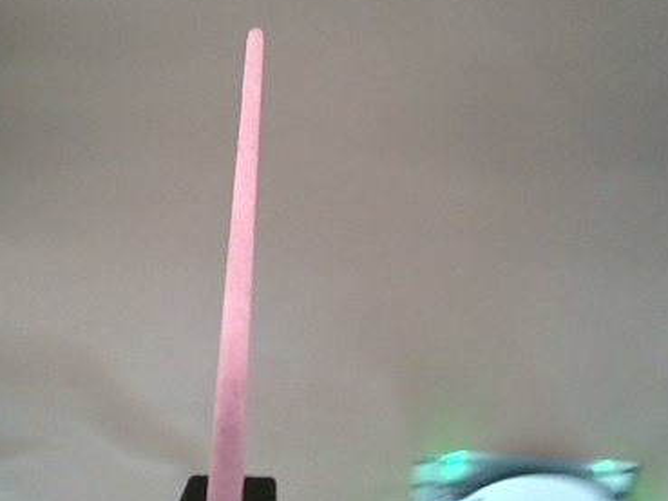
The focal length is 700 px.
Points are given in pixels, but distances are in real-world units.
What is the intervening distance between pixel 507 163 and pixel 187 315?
0.931 feet

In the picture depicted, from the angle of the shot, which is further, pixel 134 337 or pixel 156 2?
pixel 134 337

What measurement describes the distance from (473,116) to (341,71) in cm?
9.0

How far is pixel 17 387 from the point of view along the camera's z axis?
2.146 ft

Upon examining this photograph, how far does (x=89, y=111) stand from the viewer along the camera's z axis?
0.471 m

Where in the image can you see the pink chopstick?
(234,263)

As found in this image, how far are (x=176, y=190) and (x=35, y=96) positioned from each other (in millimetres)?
116

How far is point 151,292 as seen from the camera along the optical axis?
56.8 cm

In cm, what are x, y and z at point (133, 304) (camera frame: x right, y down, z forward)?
(-16.9, 4.6, 57.7)

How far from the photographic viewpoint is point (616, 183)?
0.482 m

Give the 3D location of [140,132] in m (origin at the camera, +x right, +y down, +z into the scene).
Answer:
(-0.135, -0.082, 0.480)

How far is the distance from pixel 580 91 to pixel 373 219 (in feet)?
0.522

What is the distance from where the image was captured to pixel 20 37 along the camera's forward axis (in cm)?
44.1

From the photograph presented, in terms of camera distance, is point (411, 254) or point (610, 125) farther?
point (411, 254)

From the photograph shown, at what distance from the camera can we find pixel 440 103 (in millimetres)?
455

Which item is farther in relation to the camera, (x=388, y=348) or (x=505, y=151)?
(x=388, y=348)

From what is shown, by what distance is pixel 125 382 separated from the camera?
638 millimetres

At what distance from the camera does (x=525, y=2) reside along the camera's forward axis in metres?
0.415
